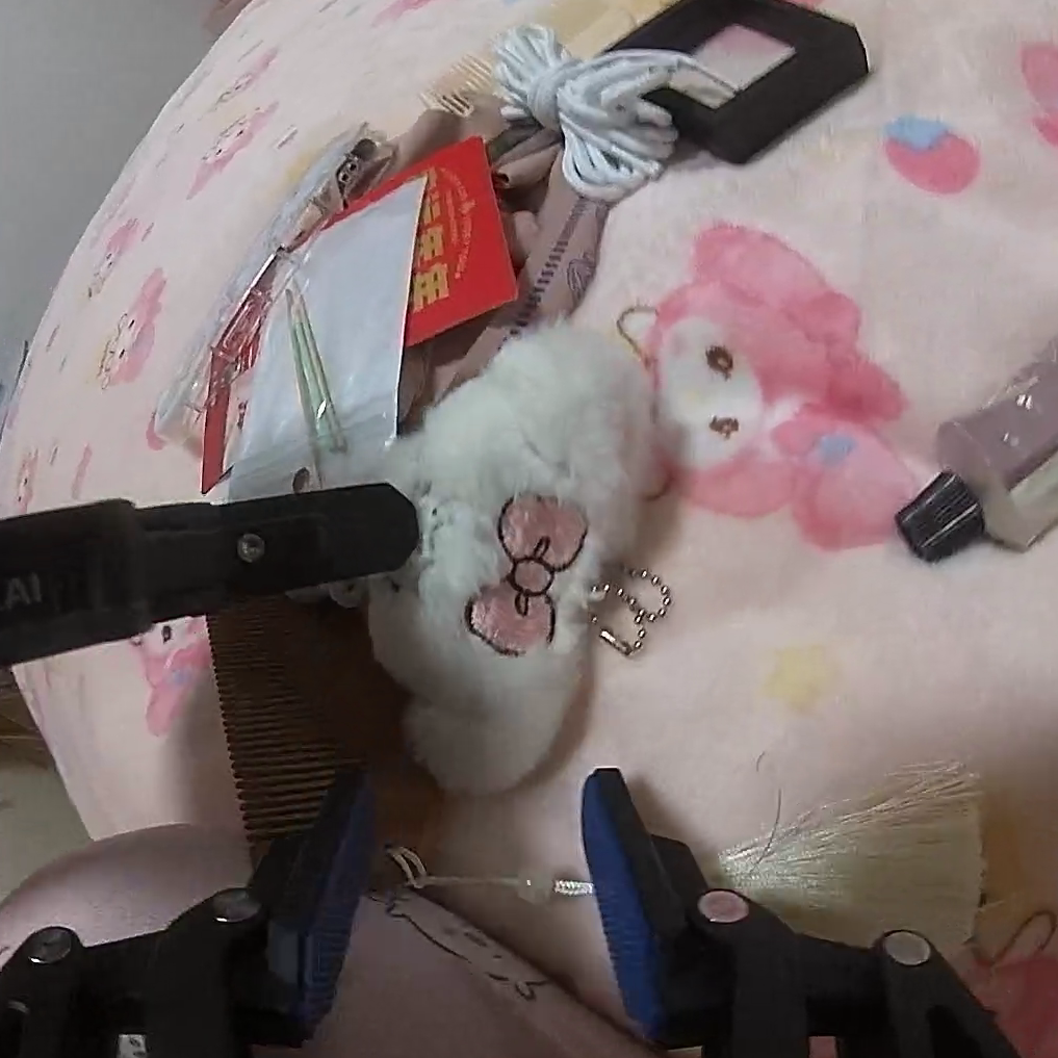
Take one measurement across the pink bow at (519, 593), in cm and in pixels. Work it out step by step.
Actual span ~ 3.2 cm
Opposite edges: (500, 652), (550, 498)
Span in pixels = sqrt((550 - 500)**2 + (652 - 498)**2) = 162 px
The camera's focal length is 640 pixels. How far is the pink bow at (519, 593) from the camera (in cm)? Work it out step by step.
Distance = focal length * actual span / span in pixels = 640 * 3.2 / 162 = 12.6 cm
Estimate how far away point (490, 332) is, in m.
0.153
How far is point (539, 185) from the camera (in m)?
0.170
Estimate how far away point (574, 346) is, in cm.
12.2
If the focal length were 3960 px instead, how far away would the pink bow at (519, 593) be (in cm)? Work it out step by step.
Distance = focal length * actual span / span in pixels = 3960 * 3.2 / 162 = 78.2 cm
